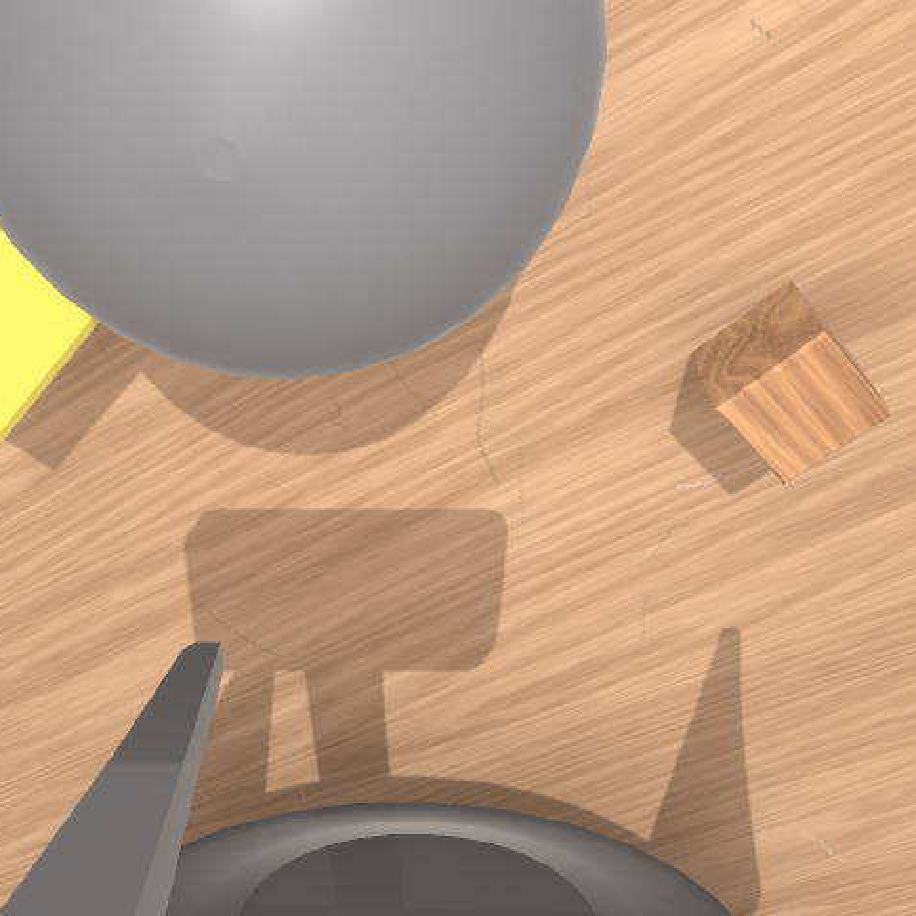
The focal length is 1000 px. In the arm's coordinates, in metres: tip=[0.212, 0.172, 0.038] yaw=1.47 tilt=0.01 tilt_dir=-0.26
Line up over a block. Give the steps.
Block: at (787, 384)
Spot straight below the gripper: (554, 371)
Offset right in the picture ≈ 0.031 m
Offset up in the picture ≈ 0.009 m
Picture right, in the arm's axes = (cos(yaw), sin(yaw)) = (cos(1.47), sin(1.47)) = (0.101, 0.995)
Picture up, in the arm's axes = (-sin(yaw), cos(yaw)) = (-0.995, 0.101)
Move = offset right * picture right + offset up * picture up = 0.031 * (0.101, 0.995) + 0.009 * (-0.995, 0.101) = (-0.006, 0.032) m
Target = tip + move = (0.212, 0.172) + (-0.006, 0.032) = (0.206, 0.204) m
Distance to move = sqrt((-0.006)^2 + 0.032^2) = 0.033 m
Lined up before moving (within 0.02 m)? 0.033 >= 0.02, so no
